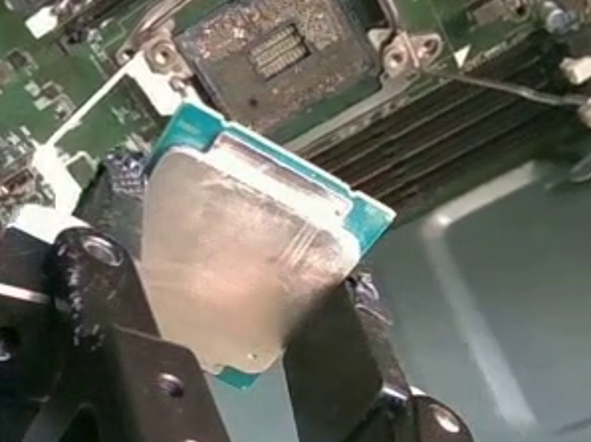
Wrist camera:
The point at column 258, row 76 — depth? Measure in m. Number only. 0.297
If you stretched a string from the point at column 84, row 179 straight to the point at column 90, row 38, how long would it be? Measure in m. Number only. 0.057
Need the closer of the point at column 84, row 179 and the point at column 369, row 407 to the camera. point at column 369, row 407
